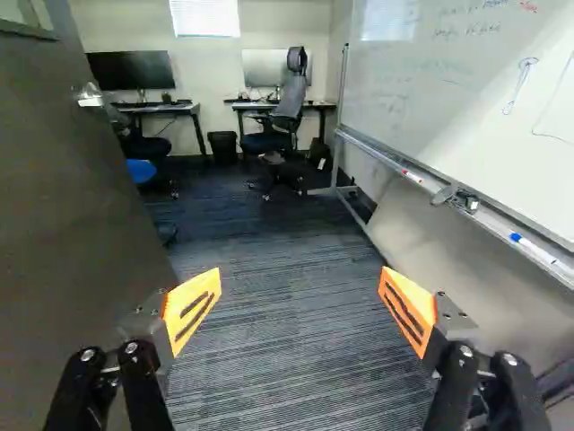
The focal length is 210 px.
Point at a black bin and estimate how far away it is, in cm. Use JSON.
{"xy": [222, 145], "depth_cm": 289.0}
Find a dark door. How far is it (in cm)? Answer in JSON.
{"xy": [67, 215], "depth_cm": 51.6}
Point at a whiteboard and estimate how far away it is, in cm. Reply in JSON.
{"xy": [466, 100], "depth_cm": 74.3}
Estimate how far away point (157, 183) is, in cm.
243.9
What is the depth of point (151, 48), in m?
2.391
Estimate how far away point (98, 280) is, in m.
0.590
